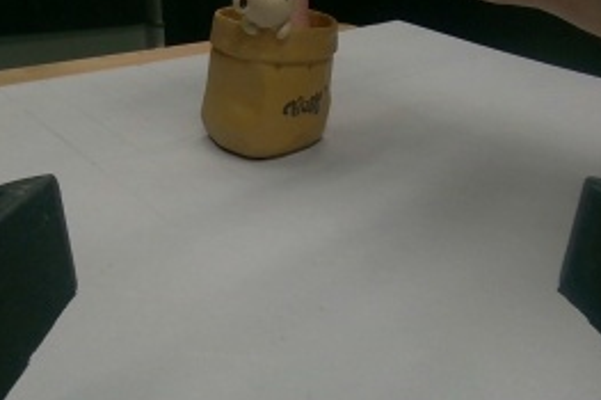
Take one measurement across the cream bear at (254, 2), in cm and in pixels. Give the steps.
Actual span ≈ 3.0 cm
Edge pixels: (234, 2), (291, 2)
Span in pixels = 291 - 234 = 57 px
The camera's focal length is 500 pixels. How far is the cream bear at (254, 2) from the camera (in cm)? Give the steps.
Depth = focal length * actual span / span in pixels = 500 * 3.0 / 57 = 26.3 cm
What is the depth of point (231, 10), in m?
0.290
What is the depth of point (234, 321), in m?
0.196
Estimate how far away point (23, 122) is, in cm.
32.9
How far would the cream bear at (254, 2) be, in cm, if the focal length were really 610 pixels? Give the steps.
Depth = focal length * actual span / span in pixels = 610 * 3.0 / 57 = 32.1 cm
